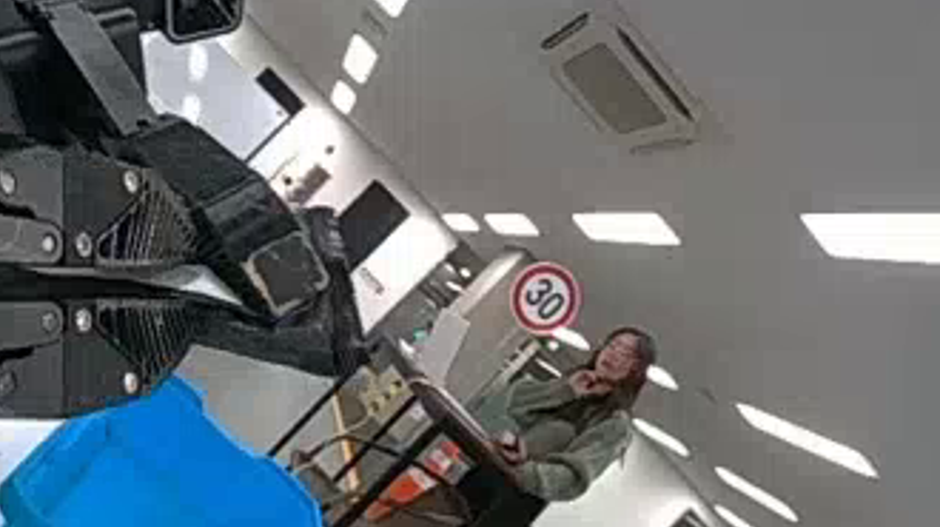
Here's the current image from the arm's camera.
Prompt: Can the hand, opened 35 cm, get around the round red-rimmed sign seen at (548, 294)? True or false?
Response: false

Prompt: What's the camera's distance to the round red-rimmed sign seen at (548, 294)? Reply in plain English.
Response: The round red-rimmed sign seen at (548, 294) appears at a camera distance of 401.9 cm.

